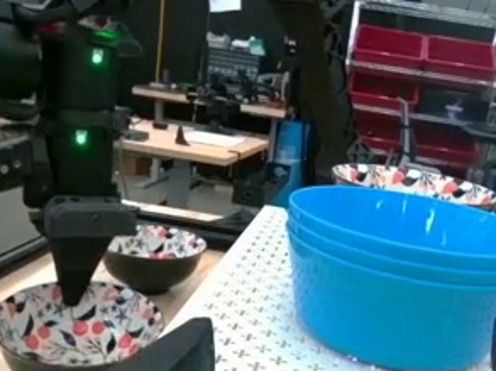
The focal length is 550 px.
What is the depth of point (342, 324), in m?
0.235
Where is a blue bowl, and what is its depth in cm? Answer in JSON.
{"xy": [408, 324], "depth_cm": 22.2}
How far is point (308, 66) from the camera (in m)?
0.623
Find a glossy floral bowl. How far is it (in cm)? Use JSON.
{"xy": [61, 341], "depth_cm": 44.9}
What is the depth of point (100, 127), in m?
0.414
